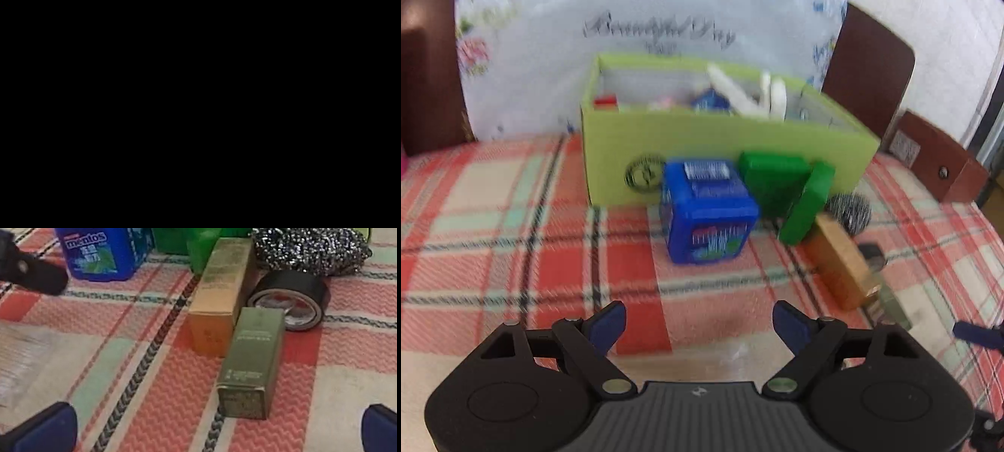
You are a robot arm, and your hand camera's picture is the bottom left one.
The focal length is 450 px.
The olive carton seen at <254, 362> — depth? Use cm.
20.5 cm.

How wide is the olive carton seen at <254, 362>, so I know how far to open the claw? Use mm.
26 mm.

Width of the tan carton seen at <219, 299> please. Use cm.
2.9 cm.

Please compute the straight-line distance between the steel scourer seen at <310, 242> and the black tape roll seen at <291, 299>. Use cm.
4.3 cm.

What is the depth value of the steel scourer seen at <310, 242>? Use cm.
26.9 cm.

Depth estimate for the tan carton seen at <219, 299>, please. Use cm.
23.7 cm.

